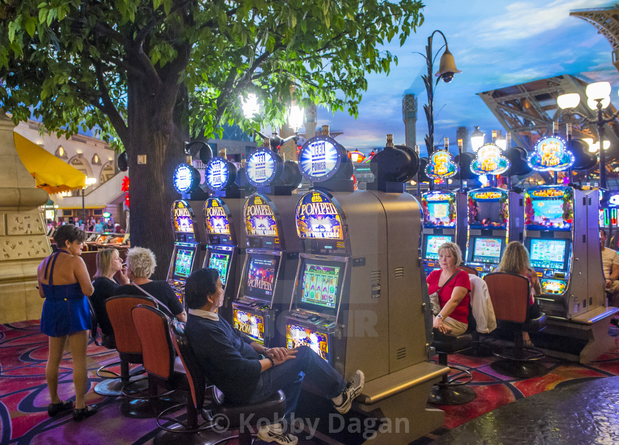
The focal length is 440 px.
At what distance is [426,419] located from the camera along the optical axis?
3770mm

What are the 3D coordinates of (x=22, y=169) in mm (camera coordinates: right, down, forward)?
(-5566, -1029, 8570)

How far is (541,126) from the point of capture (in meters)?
28.1

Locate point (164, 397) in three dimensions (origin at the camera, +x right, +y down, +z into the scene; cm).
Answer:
(-152, 184, 464)

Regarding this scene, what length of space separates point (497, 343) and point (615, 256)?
104 inches

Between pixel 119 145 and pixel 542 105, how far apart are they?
2562cm

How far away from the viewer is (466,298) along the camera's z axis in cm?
438

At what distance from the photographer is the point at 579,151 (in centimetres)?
617

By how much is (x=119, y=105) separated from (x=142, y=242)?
3.21 metres

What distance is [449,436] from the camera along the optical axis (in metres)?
1.19

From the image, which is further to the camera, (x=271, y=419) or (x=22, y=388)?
(x=22, y=388)

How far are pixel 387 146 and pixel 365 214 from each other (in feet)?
2.78

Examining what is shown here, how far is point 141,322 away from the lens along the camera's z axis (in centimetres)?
368

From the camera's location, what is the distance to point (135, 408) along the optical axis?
4371 millimetres

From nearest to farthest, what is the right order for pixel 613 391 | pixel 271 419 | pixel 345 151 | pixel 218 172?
pixel 613 391 → pixel 271 419 → pixel 345 151 → pixel 218 172

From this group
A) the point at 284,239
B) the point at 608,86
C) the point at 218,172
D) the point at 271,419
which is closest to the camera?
the point at 271,419

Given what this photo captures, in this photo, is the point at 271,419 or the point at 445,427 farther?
the point at 445,427

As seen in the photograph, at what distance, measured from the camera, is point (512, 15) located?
51.4ft

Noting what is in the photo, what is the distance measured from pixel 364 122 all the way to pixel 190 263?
74.6 feet

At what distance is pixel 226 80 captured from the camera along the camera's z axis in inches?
272

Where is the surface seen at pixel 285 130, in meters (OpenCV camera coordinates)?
(-0.99, -3.78, 18.20)

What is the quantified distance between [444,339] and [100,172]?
37.4 m

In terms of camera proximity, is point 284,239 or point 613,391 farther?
point 284,239
